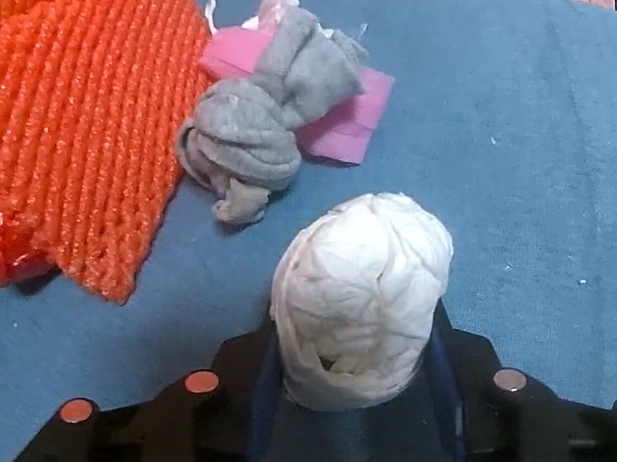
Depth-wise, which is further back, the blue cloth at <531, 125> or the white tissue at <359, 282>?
the blue cloth
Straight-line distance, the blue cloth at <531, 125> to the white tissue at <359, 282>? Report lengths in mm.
135mm
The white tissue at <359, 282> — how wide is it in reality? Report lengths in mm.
40mm
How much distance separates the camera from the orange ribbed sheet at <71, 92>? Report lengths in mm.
128mm
